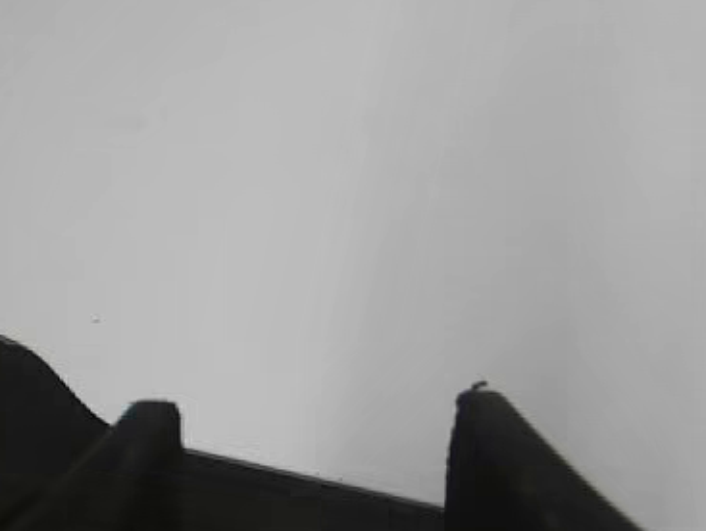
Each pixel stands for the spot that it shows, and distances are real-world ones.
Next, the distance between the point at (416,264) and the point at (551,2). 4.9 inches
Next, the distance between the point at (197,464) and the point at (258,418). 1.1 inches
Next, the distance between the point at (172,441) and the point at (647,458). 10.2 inches
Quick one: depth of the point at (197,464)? 13.2 inches
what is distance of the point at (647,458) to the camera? 13.0 inches
